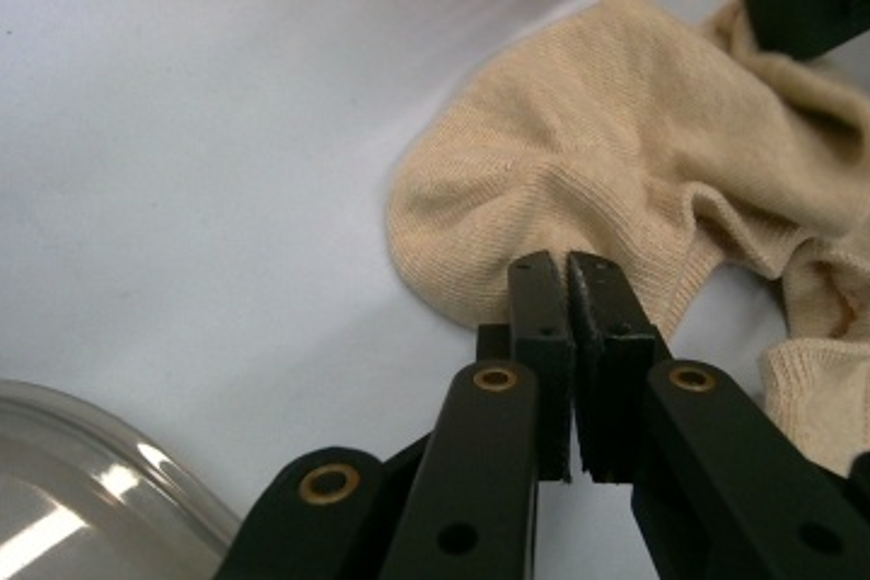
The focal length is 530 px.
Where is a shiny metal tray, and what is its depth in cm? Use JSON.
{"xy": [107, 513], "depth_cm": 8.0}
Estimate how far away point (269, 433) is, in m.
0.09
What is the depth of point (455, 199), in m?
0.10
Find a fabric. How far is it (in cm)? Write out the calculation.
Pixel: (648, 146)
Endpoints: (412, 285), (813, 71)
Apparent size = √((813 − 412)² + (285 − 71)²) = 455 px
True size ≈ 10.2 cm
Depth = focal length × true size ÷ apparent size = 530 × 10.2 ÷ 455 = 11.9 cm
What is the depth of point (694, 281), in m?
0.11
